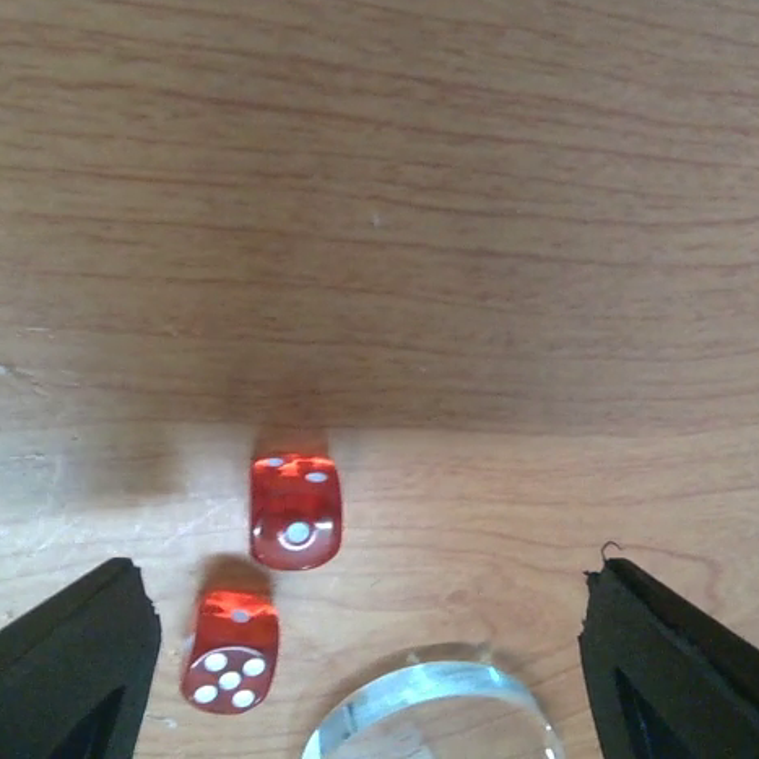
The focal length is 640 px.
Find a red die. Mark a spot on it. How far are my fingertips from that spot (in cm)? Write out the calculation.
Where the fingertips would meet: pixel (368, 593), depth ≈ 9.5 cm
Red die: pixel (298, 503), depth ≈ 10.8 cm
Forward = object depth − fingertip depth = 10.8 − 9.5 = 1.3 cm
Right of the fingertips ≈ -1.2 cm
Down from the fingertips ≈ -1.1 cm
Distance = √(forward² + right² + down²) = √(1.3² + (-1.2)² + (-1.1)²) = 2.1 cm
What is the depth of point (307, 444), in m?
0.120
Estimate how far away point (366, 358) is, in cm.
11.7
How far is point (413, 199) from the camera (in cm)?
11.1
